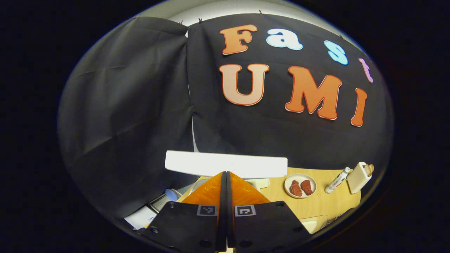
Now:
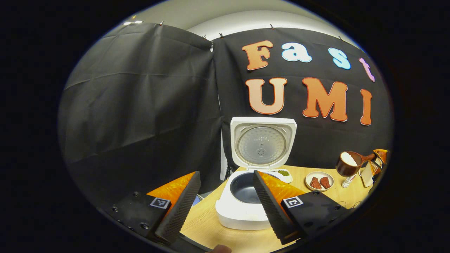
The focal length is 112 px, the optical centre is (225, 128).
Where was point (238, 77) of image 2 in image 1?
[212, 63]
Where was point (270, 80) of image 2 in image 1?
[249, 67]
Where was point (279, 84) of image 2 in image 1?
[259, 71]
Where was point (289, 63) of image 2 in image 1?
[275, 49]
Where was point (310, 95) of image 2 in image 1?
[296, 87]
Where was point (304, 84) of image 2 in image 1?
[291, 73]
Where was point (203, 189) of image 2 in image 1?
[178, 185]
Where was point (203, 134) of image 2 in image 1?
[170, 128]
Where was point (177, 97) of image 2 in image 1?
[136, 90]
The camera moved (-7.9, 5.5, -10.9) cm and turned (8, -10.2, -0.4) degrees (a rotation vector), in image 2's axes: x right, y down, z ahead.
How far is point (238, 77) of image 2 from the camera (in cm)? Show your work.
Same point in image 1: (212, 63)
Lens distortion: too large to triangulate
Depth ≈ 85.4 cm
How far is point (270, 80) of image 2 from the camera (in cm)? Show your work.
Same point in image 1: (249, 67)
Lens distortion: too large to triangulate
Depth ≈ 70.1 cm
